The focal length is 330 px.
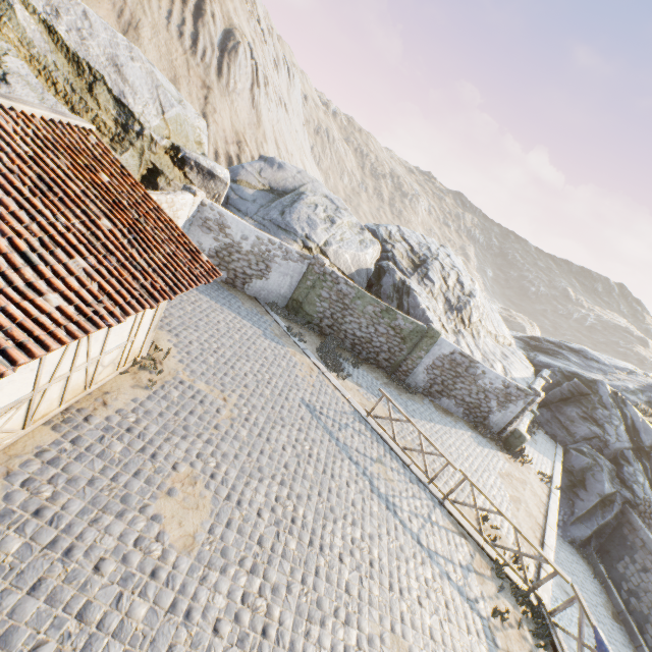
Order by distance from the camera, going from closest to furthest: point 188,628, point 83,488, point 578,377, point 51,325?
point 51,325 < point 188,628 < point 83,488 < point 578,377

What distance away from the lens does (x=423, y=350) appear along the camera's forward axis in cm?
1559

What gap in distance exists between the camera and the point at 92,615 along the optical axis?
173 inches

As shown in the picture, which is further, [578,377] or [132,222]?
[578,377]

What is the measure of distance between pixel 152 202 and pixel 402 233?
21.0 m

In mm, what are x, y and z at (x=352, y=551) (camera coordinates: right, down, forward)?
(599, 5005, 7230)

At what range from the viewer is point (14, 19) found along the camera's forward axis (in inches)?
394

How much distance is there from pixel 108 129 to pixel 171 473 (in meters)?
12.5

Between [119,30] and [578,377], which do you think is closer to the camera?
[578,377]

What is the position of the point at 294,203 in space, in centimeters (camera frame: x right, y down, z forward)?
(-166, -657, 1745)

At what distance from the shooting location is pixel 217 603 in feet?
17.1

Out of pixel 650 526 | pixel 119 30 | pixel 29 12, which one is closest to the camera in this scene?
pixel 29 12

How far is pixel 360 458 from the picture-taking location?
995cm

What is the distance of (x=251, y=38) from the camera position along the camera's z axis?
130 feet

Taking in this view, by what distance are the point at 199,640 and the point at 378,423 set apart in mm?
7944

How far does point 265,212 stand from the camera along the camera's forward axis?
54.1 feet

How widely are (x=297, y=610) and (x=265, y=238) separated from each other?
12667 millimetres

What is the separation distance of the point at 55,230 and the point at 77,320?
169cm

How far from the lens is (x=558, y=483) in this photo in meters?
15.9

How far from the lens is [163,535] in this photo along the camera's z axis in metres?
5.61

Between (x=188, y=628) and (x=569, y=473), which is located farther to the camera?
(x=569, y=473)

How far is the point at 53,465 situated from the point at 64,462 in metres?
0.16

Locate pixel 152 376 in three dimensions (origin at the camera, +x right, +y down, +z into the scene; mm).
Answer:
(-4458, 1294, 8367)
